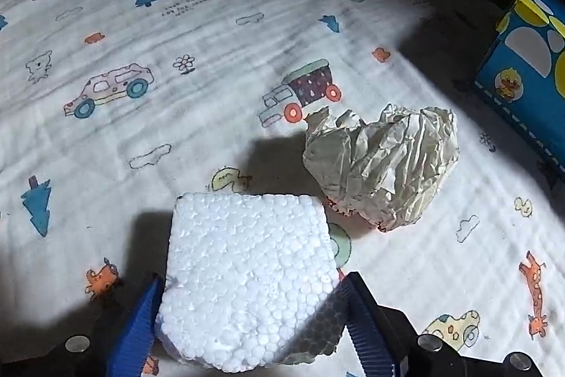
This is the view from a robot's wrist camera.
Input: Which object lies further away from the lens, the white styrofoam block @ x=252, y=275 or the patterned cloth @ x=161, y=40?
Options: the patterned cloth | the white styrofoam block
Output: the patterned cloth
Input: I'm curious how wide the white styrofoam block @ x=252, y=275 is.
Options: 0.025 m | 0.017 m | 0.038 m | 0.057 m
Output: 0.057 m
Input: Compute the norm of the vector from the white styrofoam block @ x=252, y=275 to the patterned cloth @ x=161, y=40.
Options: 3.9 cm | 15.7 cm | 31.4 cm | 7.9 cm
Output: 15.7 cm
